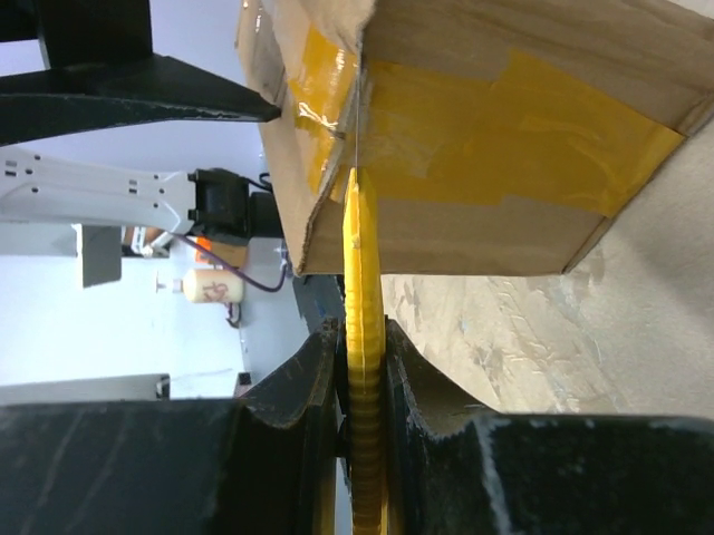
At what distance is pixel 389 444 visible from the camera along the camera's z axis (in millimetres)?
90

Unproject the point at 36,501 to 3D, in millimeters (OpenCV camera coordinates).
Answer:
(-23, 16, 30)

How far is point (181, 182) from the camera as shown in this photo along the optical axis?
19.93 inches

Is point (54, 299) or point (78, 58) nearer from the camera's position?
point (78, 58)

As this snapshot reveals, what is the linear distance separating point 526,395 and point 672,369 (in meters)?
0.082

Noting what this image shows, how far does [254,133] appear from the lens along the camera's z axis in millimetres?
825

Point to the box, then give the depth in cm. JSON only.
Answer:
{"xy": [480, 134], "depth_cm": 13.7}

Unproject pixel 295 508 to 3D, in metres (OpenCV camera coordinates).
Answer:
(-0.010, 0.034, 0.063)

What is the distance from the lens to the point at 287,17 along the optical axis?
0.505ft

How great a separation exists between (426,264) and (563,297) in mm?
78

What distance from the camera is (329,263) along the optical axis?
0.157 metres

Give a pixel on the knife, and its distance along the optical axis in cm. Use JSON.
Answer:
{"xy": [363, 334], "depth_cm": 10.4}

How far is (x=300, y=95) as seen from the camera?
14.4cm

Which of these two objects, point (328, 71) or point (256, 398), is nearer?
point (256, 398)

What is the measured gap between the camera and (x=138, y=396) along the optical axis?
2.436 metres

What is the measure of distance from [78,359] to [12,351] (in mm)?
318

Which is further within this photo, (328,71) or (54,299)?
(54,299)

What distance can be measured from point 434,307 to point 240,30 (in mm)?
219

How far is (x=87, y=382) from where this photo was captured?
2.390 meters
